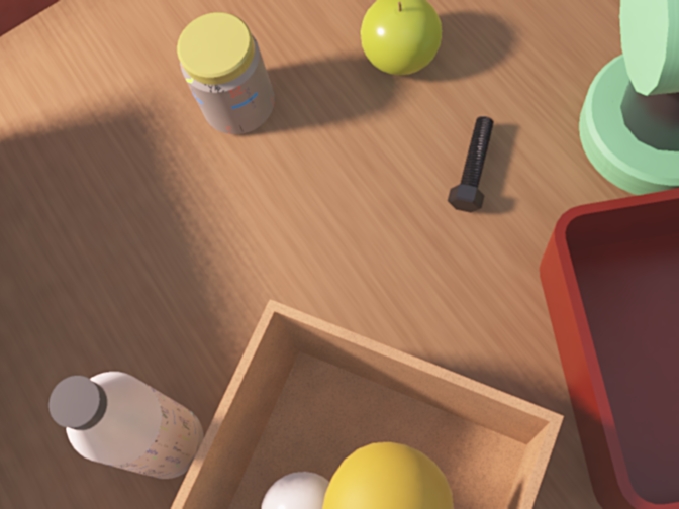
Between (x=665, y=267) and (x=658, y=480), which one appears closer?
(x=658, y=480)

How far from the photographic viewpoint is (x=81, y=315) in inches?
26.45

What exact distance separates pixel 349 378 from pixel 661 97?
0.310 meters

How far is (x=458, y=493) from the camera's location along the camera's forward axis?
59.1 cm

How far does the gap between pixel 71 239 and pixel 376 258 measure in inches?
10.56

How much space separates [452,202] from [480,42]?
0.166 m

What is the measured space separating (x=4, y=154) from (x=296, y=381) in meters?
0.352

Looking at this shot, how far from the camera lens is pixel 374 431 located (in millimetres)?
612

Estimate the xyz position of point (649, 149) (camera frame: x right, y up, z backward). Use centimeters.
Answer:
(24.4, 8.2, -63.5)

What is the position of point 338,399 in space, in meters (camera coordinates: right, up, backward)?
(0.000, -0.113, -0.623)

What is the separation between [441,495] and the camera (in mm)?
462

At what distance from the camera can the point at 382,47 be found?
67.4 cm

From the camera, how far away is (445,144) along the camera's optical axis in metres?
0.693

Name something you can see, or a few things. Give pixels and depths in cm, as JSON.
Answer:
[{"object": "bolt", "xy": [473, 169], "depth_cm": 66.2}, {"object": "jar", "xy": [225, 73], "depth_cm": 62.8}, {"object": "bottle", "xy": [126, 424], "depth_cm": 48.8}]

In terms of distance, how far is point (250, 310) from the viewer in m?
0.659

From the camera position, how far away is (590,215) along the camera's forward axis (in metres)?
0.580

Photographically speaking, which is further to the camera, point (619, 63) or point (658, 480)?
point (619, 63)

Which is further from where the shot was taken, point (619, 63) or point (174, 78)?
point (174, 78)
